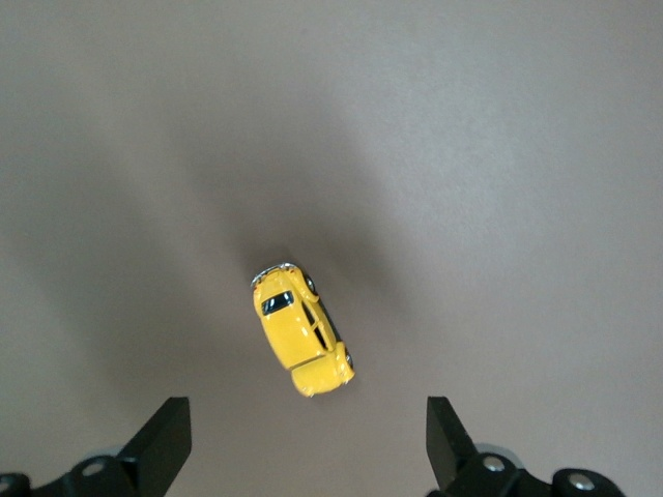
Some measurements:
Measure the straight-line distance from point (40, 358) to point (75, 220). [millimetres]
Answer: around 137 millimetres
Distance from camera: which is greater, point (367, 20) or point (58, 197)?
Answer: point (58, 197)
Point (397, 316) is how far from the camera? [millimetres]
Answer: around 314 millimetres
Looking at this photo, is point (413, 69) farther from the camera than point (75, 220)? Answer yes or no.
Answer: no
